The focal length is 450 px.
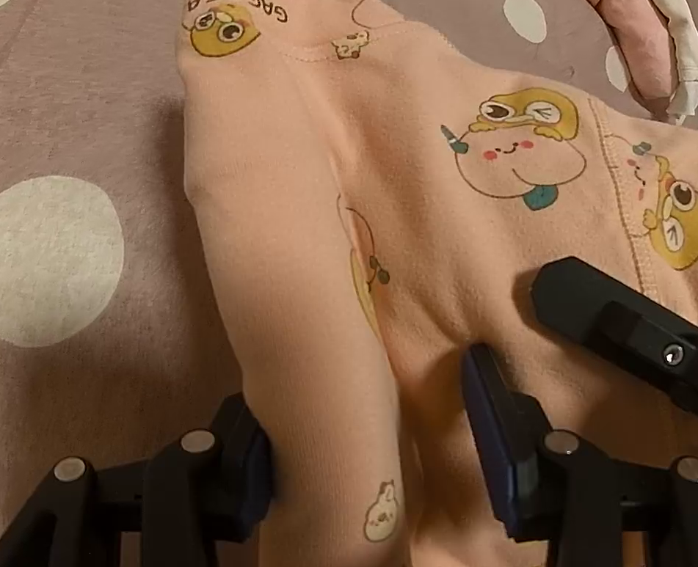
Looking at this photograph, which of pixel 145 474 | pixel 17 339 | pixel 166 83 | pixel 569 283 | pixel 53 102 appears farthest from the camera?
pixel 166 83

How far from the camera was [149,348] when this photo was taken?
0.14 metres

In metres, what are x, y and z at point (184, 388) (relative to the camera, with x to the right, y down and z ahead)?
(-0.055, 0.036, 0.142)

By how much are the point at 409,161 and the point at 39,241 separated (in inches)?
5.13

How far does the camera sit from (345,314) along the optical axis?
9.2 centimetres

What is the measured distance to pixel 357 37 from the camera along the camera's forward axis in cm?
13.0

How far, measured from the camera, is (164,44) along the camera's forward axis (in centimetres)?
19.2

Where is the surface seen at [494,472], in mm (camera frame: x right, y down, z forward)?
(27, 37, 77)

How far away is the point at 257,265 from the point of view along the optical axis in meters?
0.09

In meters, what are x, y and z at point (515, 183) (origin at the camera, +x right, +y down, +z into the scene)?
(0.045, -0.027, 0.116)

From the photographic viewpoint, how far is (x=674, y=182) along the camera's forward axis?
0.361 feet

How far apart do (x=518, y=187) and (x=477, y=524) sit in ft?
0.31

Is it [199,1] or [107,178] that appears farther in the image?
[107,178]

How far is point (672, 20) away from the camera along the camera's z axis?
408mm

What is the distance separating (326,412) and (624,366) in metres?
0.07

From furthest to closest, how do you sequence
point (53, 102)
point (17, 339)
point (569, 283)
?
point (53, 102)
point (17, 339)
point (569, 283)

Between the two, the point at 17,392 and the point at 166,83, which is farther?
the point at 166,83

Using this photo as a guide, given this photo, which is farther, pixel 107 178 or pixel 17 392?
pixel 107 178

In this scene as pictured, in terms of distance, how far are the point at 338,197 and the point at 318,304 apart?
0.100 feet

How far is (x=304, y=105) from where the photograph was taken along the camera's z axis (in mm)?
110

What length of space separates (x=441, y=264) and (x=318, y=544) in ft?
0.23

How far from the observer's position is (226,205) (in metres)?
0.10

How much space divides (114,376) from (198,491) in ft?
0.26
